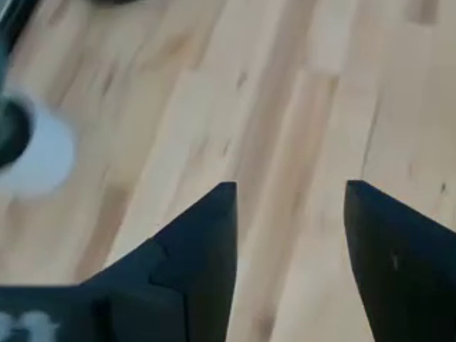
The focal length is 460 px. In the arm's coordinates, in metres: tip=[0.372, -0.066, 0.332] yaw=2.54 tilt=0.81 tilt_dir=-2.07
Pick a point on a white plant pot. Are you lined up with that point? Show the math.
White plant pot: at (30, 176)
Going straight down, the gripper lands at: (306, 309)
Offset right in the image: about -0.262 m
Offset up in the image: about 0.118 m
Image right, in the arm's axes = (cos(yaw), sin(yaw)) = (cos(2.54), sin(2.54)) = (-0.824, 0.566)
Image up, in the arm's axes = (-sin(yaw), cos(yaw)) = (-0.566, -0.824)
Move = offset right * image right + offset up * image up = -0.262 * (-0.824, 0.566) + 0.118 * (-0.566, -0.824) = (0.149, -0.246) m
Target = tip + move = (0.372, -0.066) + (0.149, -0.246) = (0.521, -0.312) m
Length of the move = sqrt(0.149^2 + (-0.246)^2) = 0.288 m
Lined up (within 0.02 m)? 0.288 >= 0.02, so no
